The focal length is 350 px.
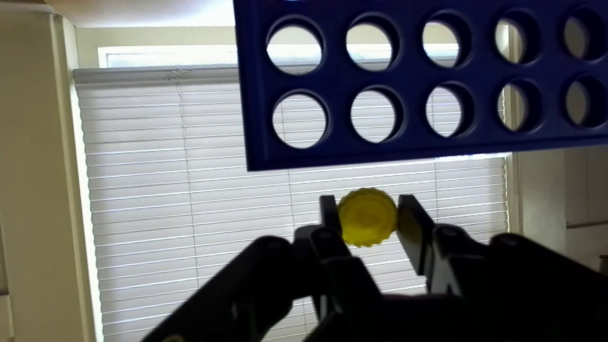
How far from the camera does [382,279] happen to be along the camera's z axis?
73.8 cm

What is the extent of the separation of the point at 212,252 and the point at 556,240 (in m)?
0.76

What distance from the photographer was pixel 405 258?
74.6 centimetres

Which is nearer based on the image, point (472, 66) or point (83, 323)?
point (472, 66)

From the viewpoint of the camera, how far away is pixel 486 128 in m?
0.16

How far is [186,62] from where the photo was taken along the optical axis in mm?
672

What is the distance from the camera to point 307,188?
2.300ft

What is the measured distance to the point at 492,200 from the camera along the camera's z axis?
779 mm

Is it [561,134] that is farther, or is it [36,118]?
[36,118]

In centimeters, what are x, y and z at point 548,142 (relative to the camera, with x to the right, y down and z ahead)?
(11.6, -1.5, 16.7)

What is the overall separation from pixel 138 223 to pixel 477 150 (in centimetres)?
62.8

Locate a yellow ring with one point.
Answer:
(367, 219)

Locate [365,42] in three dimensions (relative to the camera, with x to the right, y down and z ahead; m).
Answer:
(0.122, -0.270, 0.720)

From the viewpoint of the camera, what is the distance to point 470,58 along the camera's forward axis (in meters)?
0.16

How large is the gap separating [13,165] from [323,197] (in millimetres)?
659

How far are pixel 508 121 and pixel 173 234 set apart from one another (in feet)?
2.42

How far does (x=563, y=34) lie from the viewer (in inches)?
6.42

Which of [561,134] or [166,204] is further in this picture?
[166,204]
